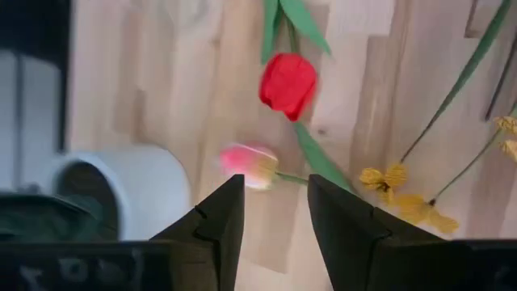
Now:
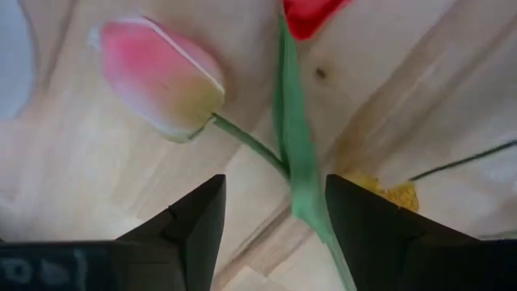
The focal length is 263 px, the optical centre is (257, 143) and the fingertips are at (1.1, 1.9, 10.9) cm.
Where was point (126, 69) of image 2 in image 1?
[232, 167]
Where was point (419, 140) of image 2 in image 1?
[396, 142]
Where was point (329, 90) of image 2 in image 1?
[330, 137]
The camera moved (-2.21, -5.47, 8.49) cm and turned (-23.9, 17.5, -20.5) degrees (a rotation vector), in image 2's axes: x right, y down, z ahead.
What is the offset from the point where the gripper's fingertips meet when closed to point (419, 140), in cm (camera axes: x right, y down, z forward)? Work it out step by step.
Same point in image 1: (396, 142)
Lens distortion: small
Without the rotation = (396, 142) rotated by (23.9, -17.5, 20.5) degrees = (322, 68)
Shift in x = 322 − 419 = -97 px
Pixels from centre = 322 − 257 = 65 px
Depth = (focal length × move right − pixels from centre × move ahead) / shift = (263 × (-2.21) − 65 × 8.49) / (-97) = (-581.23 − 551.85) / (-97) = -1133.08 / (-97) = 11.7 cm
Right of the camera ≈ 7.4 cm
Down from the camera ≈ -0.1 cm
Offset = (right, down, depth) − fingertips = (7.4, -0.1, 11.7) − (1.1, 1.9, 10.9) = (6.3, -2.0, 0.8) cm
Would closing now pinch that exact spot? no
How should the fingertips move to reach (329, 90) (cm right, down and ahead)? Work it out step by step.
Same point in image 1: (330, 137)
Lens distortion: small
Without the rotation = (330, 137) rotated by (23.9, -17.5, 20.5) degrees = (269, 37)
Shift in x = 269 − 329 = -60 px
Pixels from centre = 269 − 257 = 12 px
Depth = (focal length × move right − pixels from centre × move ahead) / shift = (263 × (-2.21) − 12 × 8.49) / (-60) = (-581.23 − 101.88) / (-60) = -683.11 / (-60) = 11.4 cm
Right of the camera = (x − centre x) × depth / focal length = (329 − 257) × 11.4 / 263 = 3.1 cm
Down from the camera = (y − centre y) × depth / focal length = (90 − 143) × 11.4 / 263 = -2.3 cm
Offset = (right, down, depth) − fingertips = (3.1, -2.3, 11.4) − (1.1, 1.9, 10.9) = (2.0, -4.2, 0.5) cm
Would closing now pinch that exact spot? no
